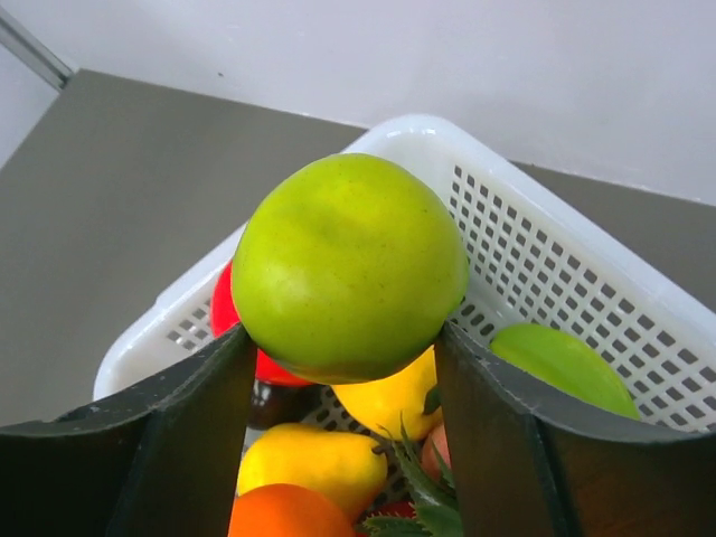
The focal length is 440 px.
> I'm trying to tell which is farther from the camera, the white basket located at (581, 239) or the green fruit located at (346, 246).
the white basket
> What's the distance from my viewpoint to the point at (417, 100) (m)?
0.343 meters
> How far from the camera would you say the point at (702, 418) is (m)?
0.202 meters
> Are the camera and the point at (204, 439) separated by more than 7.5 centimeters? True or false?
true
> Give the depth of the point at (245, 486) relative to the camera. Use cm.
23.4 centimeters
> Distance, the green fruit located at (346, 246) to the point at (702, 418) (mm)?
200 millimeters
